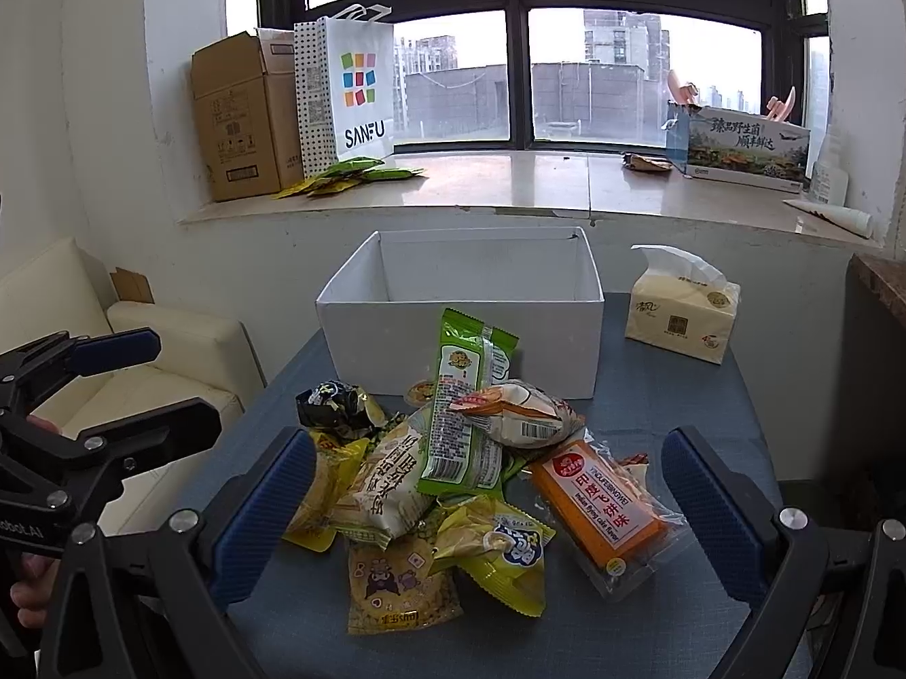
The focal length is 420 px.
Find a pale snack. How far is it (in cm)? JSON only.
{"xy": [520, 415], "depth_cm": 27.5}
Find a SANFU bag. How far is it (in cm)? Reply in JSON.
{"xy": [343, 53], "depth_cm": 81.4}
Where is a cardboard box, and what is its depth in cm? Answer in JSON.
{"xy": [241, 78], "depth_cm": 70.3}
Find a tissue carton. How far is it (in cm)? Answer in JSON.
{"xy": [682, 308], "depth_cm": 45.6}
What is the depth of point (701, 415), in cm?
39.3
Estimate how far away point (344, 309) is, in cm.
40.1
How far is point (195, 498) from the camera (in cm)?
31.6
